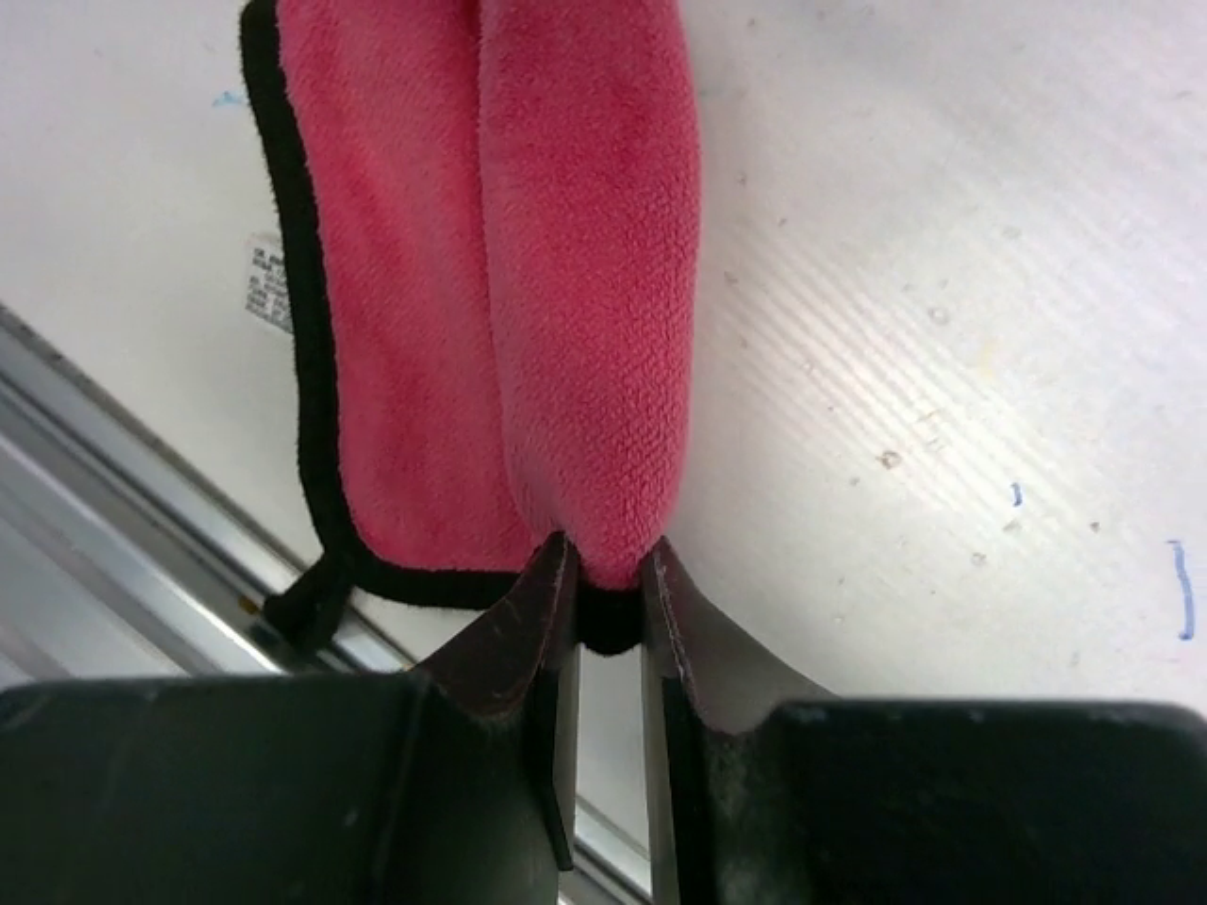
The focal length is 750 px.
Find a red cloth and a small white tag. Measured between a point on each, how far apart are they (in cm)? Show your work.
Red cloth: at (504, 155), depth ~ 13.9 cm
Small white tag: at (266, 300), depth ~ 18.8 cm
Gap across the image ~ 7.0 cm
Depth gap = 18.8 - 13.9 = 4.9 cm
Total distance = sqrt(gap across the image**2 + depth gap**2) = sqrt(7.0**2 + 4.9**2) = 8.5 cm
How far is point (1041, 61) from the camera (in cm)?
17.1
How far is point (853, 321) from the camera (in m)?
0.177
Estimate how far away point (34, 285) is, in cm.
19.3
